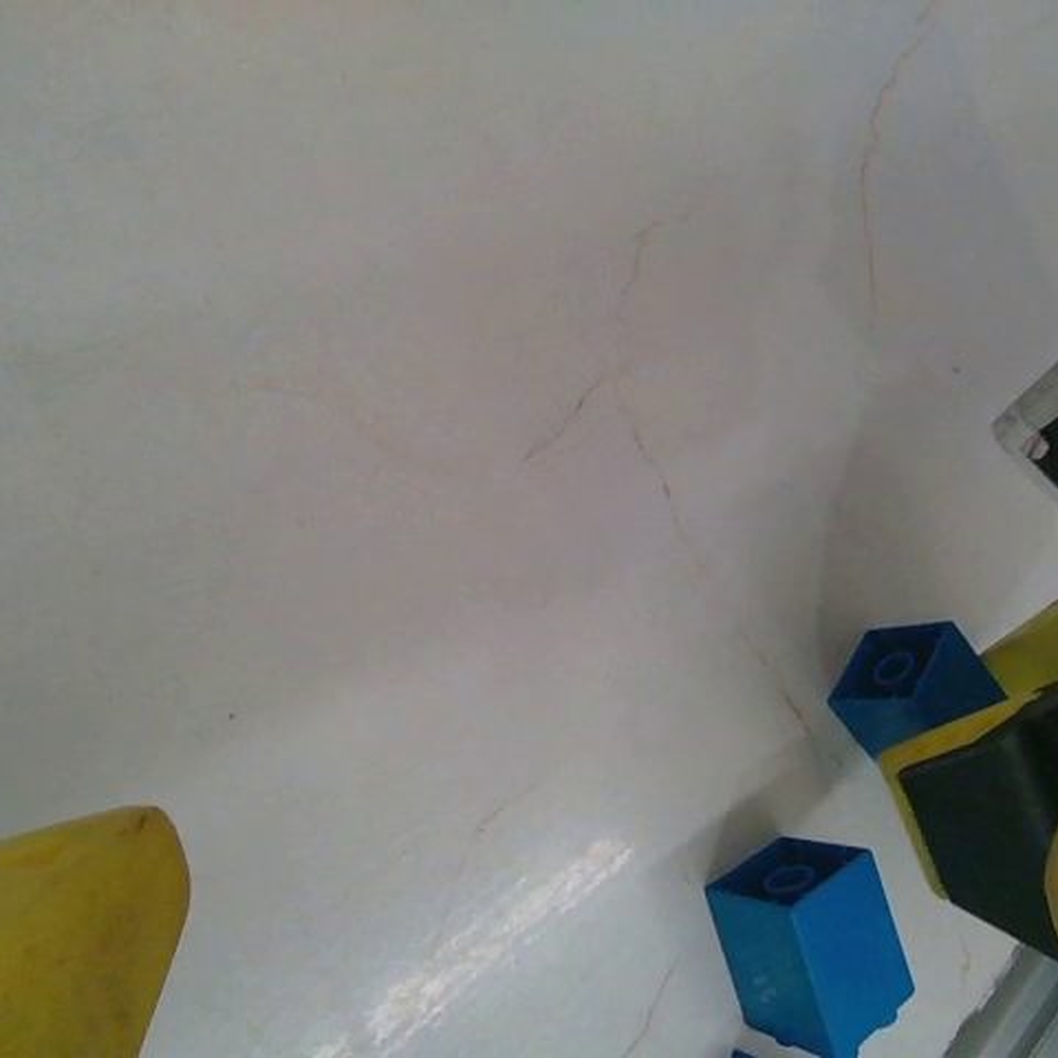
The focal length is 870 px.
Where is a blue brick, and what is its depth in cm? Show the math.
Pixel: (803, 915)
Endpoints: (732, 974), (891, 923)
Apparent size = sqrt((891 - 732)^2 + (974 - 923)^2) = 167 px
True size: about 4.2 cm
Depth = focal length * true size / apparent size = 870 * 4.2 / 167 = 21.9 cm
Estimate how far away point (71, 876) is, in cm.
7.7
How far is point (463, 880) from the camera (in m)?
0.191
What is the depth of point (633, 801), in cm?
21.8
